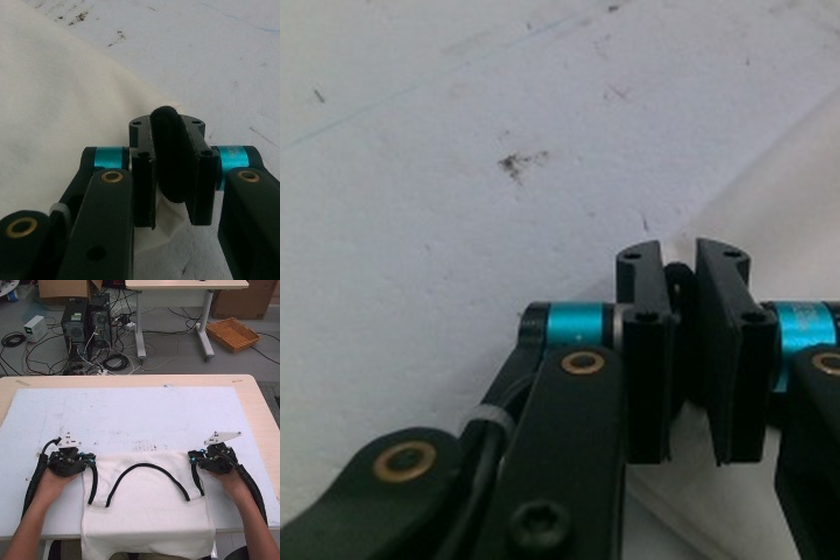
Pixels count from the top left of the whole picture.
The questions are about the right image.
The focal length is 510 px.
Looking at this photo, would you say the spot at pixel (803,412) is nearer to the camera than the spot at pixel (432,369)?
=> yes
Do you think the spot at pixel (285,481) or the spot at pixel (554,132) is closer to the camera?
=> spot at pixel (285,481)
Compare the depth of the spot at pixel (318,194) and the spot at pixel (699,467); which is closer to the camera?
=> spot at pixel (699,467)
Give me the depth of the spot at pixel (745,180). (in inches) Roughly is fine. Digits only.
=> 5
